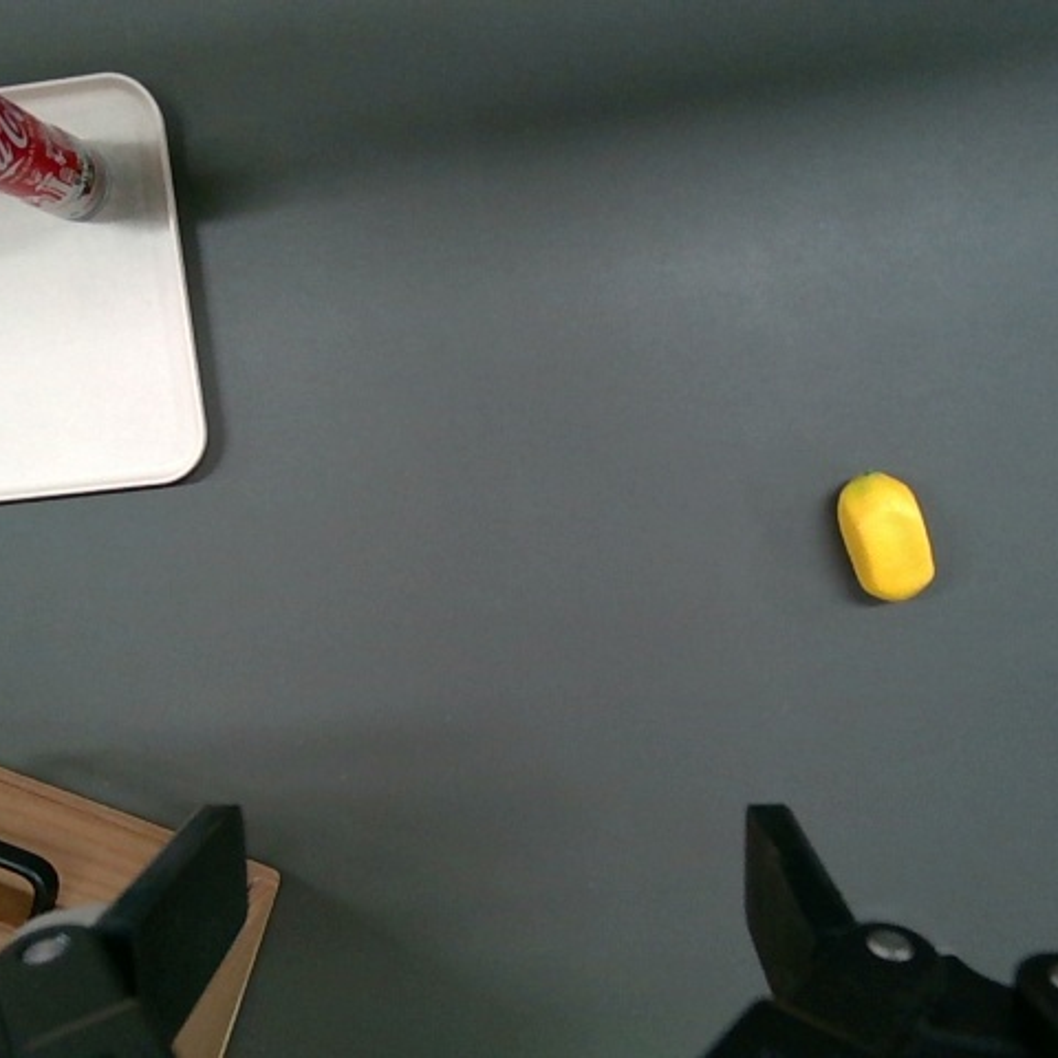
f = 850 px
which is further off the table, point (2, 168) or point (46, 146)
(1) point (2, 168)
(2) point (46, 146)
(1)
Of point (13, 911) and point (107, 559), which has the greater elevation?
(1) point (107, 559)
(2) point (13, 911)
(2)
